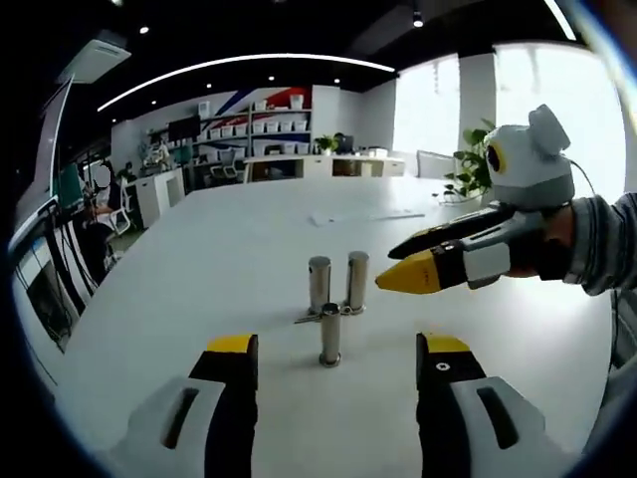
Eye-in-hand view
What's the z-distance of the spot at column 405, row 121 from the camera? Reply in plain English.

It's 3.420 m away.

Do you think the spot at column 152, row 206 or the spot at column 411, row 301 is closer to the camera? Reply in plain English.

I'd say the spot at column 411, row 301.

what is distance between the spot at column 384, row 407 and the spot at column 411, row 301
Reply in plain English.

I'd say 0.134 m.

